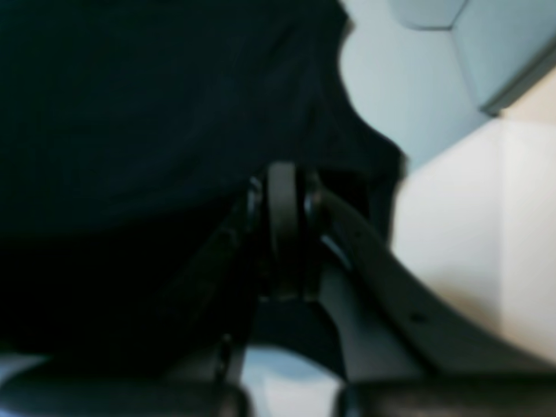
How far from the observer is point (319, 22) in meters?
0.301

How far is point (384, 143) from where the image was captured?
0.869 feet

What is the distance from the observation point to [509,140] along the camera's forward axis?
273mm

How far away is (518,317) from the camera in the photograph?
0.224 m

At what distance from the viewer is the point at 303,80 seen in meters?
0.280

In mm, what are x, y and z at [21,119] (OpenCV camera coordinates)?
(-196, -68, 253)

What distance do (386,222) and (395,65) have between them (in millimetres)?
155

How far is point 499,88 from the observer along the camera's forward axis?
257 mm

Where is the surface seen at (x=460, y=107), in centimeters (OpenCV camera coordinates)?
(16.7, -9.3, 28.2)

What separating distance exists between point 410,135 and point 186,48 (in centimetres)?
21.0

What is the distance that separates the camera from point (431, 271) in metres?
0.232

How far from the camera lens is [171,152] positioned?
252mm

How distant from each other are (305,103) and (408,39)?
0.431 feet

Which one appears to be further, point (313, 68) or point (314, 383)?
point (313, 68)

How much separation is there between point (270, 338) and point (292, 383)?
3.1cm

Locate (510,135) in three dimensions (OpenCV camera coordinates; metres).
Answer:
(0.211, -0.066, 0.275)

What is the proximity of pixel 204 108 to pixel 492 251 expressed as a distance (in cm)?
25.7

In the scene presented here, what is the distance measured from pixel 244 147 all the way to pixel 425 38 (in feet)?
0.704

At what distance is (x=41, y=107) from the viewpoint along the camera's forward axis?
25.7 centimetres
